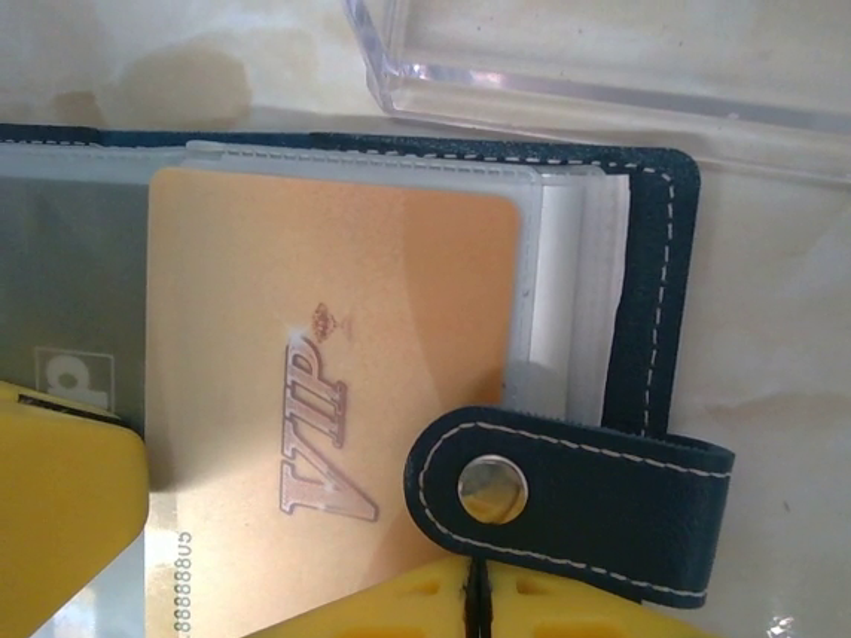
fingertips to the gold credit card @ (299,374), forward component along the tool axis only? A rough figure will do. Write numbers in words.
ten millimetres
Estimate the left/right move needed to align the gripper with the gold credit card @ (299,374). A rough figure will do. Write numbers in words.
left by twenty-seven millimetres
How much higher or lower than the tool line is the gold credit card @ (299,374), as seen by the wrist camera? A rough figure will do. Write numbers in words.
up by thirty-three millimetres
